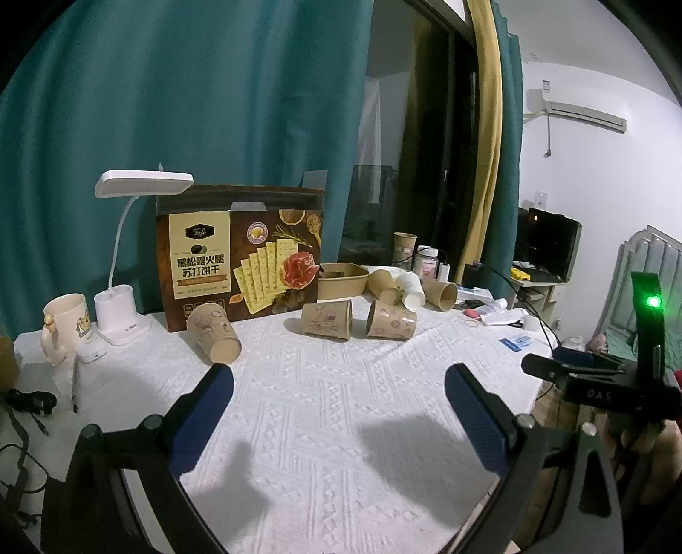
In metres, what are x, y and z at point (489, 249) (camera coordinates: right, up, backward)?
(0.733, 0.200, -1.103)

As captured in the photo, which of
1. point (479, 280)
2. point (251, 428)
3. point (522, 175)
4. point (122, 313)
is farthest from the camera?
point (522, 175)

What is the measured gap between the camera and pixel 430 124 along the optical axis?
1.137 m

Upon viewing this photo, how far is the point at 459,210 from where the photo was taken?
1147 millimetres

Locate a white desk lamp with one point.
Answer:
[124, 307]

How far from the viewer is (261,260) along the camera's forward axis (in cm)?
48.2

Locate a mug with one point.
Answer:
(64, 323)

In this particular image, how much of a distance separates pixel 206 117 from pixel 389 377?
602 mm

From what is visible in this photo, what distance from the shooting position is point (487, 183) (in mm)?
965

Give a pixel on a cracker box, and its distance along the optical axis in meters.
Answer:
[239, 264], 0.458 meters

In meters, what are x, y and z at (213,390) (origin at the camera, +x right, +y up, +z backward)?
(-0.050, -0.040, -0.091)

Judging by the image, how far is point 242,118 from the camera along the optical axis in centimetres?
45.2

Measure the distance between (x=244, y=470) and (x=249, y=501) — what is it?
1.48 inches

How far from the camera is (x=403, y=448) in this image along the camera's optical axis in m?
0.256

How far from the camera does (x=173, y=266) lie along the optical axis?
386 millimetres

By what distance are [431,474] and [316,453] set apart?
0.422 feet

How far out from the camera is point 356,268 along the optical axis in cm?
73.0

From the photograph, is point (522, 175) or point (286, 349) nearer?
point (286, 349)

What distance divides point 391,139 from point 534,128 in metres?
1.492

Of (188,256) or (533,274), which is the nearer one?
(188,256)
